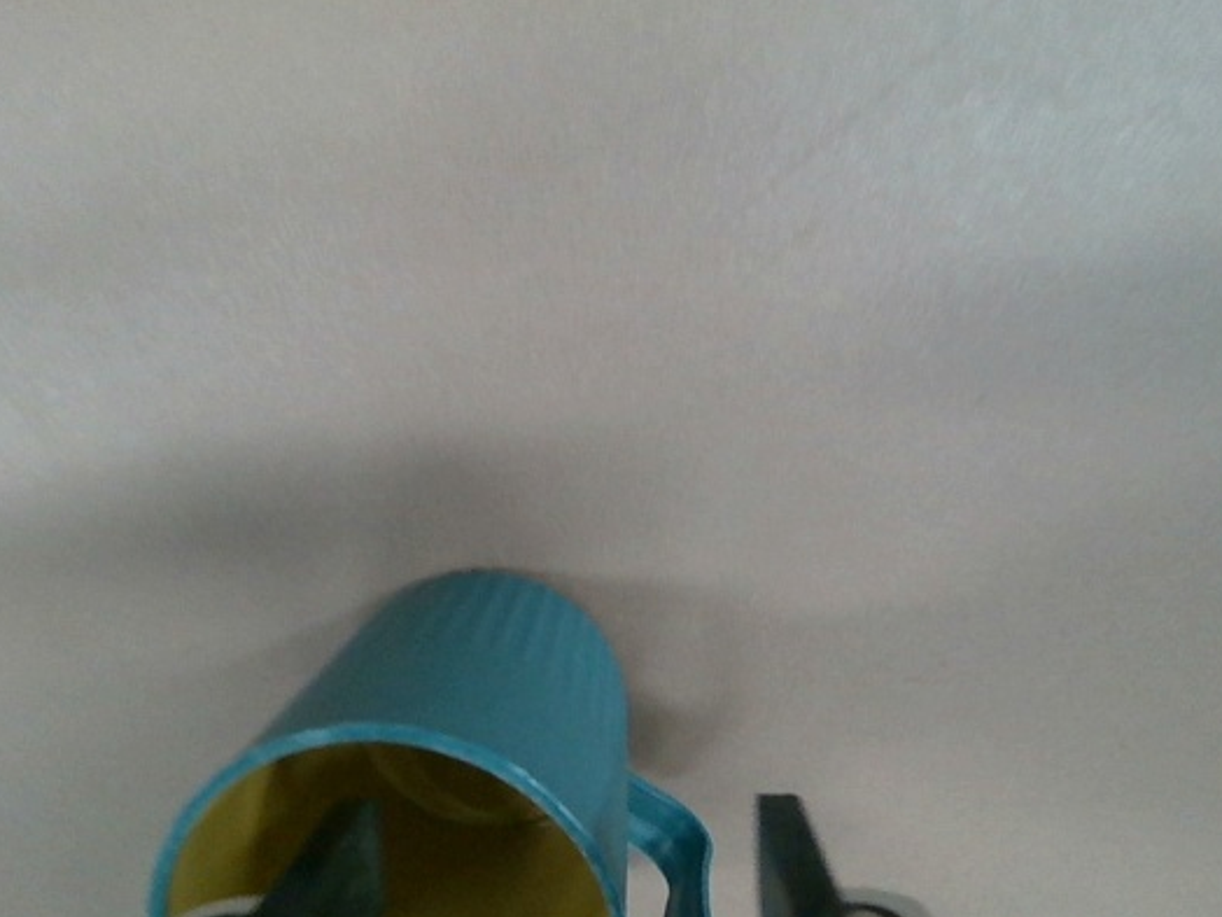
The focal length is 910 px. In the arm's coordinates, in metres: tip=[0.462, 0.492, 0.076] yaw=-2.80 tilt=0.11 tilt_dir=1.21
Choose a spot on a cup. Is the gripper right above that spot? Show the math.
Cup: pixel (467, 710)
Spot straight below the gripper: (601, 677)
Error right in the image ≈ -0.015 m
Error up in the image ≈ 0.027 m (measured in the arm's xy plane; from this camera angle, the point appears below the landing spot)
Image right, in the arm's axes = (cos(yaw), sin(yaw)) = (cos(-2.80), sin(-2.80)) = (-0.942, -0.335)
Image up, in the arm's axes = (-sin(yaw), cos(yaw)) = (0.335, -0.942)
Move = error right × image right + error up × image up = -0.015 × (-0.942, -0.335) + 0.027 × (0.335, -0.942) = (0.023, -0.020) m
Goal = tip + move = (0.462, 0.492) + (0.023, -0.020) = (0.485, 0.472) m
Distance to move = √(0.023² + (-0.020)²) = 0.030 m
Lined up (within 0.02 m)? 0.030 ≥ 0.02, so no
